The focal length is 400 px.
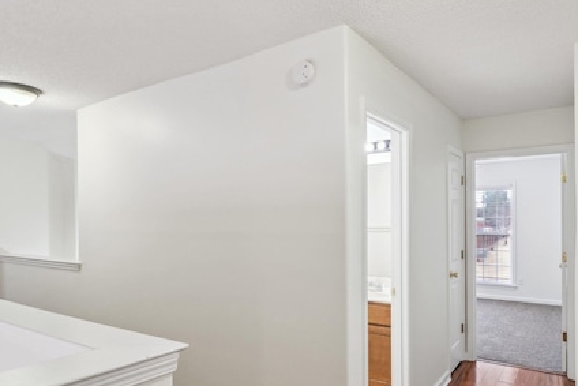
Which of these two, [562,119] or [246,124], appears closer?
[246,124]

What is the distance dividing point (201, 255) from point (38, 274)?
95.8 inches

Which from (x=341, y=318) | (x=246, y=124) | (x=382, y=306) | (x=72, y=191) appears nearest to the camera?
(x=341, y=318)

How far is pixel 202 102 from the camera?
8.92 feet

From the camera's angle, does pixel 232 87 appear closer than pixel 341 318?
No

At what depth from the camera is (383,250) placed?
11.7 feet

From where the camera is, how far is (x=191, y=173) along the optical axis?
8.99 feet

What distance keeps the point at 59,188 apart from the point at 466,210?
16.8ft

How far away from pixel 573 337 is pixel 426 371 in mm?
1544

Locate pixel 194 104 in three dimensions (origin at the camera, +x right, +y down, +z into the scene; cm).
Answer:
(-61, -58, 277)

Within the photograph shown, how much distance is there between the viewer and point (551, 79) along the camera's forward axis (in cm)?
270

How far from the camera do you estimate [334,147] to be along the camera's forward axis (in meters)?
2.02

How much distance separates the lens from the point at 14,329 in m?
1.62

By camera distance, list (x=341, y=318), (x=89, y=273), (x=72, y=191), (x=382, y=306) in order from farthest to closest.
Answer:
(x=72, y=191) → (x=89, y=273) → (x=382, y=306) → (x=341, y=318)

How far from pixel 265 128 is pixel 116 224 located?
5.49 ft

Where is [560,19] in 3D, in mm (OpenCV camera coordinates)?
(1364, -863, 1916)

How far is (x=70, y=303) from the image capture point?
12.2 ft

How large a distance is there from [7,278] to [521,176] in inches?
282

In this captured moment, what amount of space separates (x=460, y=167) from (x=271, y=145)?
2.28 meters

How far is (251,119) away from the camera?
2.41 m

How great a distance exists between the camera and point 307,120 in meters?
2.14

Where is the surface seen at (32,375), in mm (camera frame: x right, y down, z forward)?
(-656, 475, 1059)

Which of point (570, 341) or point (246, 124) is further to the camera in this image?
point (570, 341)
